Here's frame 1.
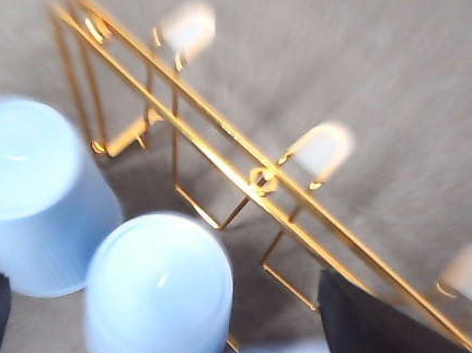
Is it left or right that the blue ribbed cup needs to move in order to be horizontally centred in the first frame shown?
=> Right.
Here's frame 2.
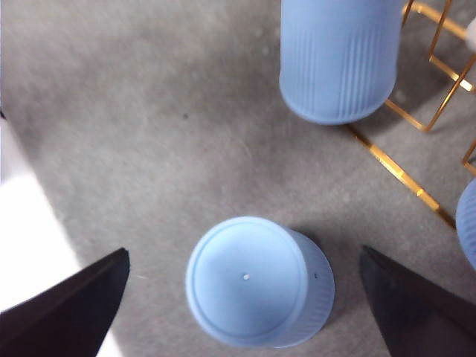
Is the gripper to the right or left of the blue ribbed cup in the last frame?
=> Left.
